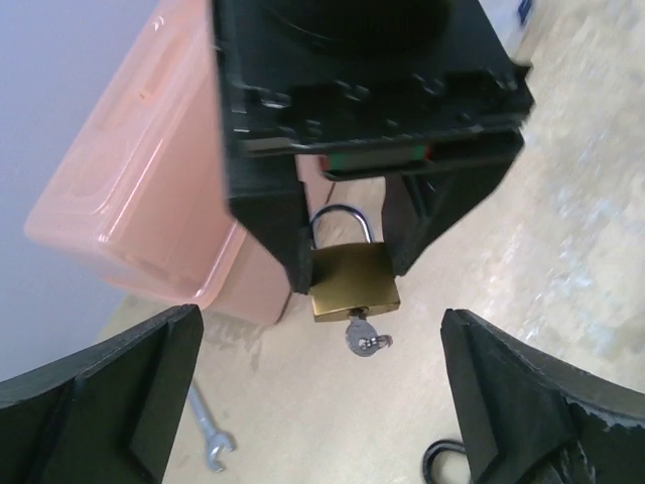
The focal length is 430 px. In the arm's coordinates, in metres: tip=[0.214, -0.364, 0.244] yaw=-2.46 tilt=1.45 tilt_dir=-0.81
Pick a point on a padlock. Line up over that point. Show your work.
Padlock: pixel (353, 287)
Going straight down, the gripper lands at: (510, 426)
Offset right in the image: about -0.002 m
Offset up in the image: about 0.023 m
Image right, in the arm's axes = (cos(yaw), sin(yaw)) = (cos(-2.46), sin(-2.46)) = (-0.777, -0.630)
Image up, in the arm's axes = (-sin(yaw), cos(yaw)) = (0.630, -0.777)
Move = offset right * image right + offset up * image up = -0.002 * (-0.777, -0.630) + 0.023 * (0.630, -0.777) = (0.016, -0.017) m
Goal = tip + move = (0.214, -0.364) + (0.016, -0.017) = (0.230, -0.381) m
Distance to move = sqrt(0.016^2 + (-0.017)^2) = 0.023 m
Lined up before moving (within 0.02 m)? 0.023 >= 0.02, so no
